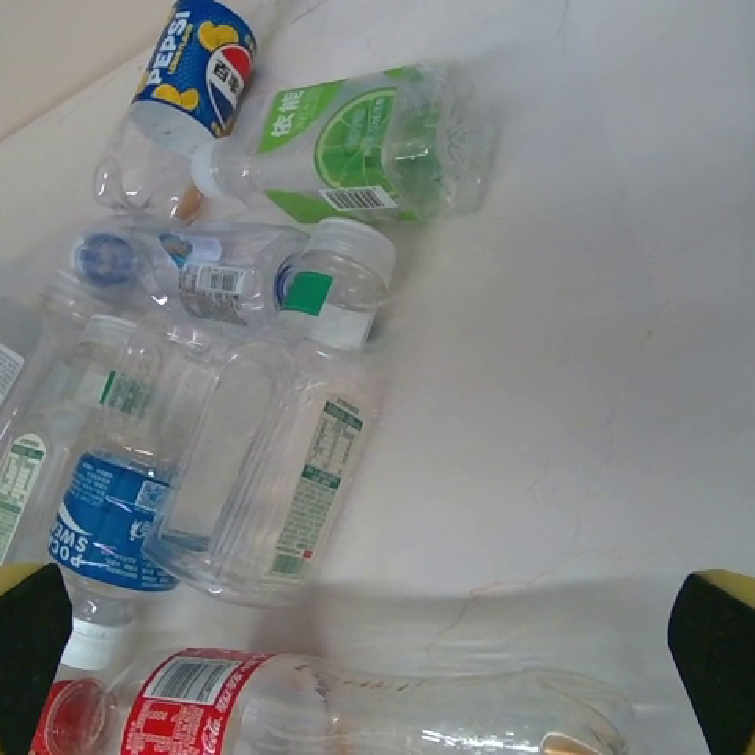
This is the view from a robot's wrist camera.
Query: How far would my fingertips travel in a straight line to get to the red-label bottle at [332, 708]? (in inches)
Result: ~5.8 inches
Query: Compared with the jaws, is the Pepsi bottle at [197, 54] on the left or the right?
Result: left
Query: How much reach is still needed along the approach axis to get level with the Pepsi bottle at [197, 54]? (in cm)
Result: ~34.1 centimetres
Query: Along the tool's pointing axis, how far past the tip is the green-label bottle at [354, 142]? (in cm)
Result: ~21.2 centimetres
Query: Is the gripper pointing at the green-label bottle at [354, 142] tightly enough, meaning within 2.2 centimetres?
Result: no
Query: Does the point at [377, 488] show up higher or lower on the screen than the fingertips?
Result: higher
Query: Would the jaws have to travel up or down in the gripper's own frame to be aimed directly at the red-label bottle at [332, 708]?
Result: down
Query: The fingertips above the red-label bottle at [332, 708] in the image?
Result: yes
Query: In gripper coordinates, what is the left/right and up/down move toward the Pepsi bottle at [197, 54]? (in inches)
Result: left: 4.0 inches and up: 3.2 inches
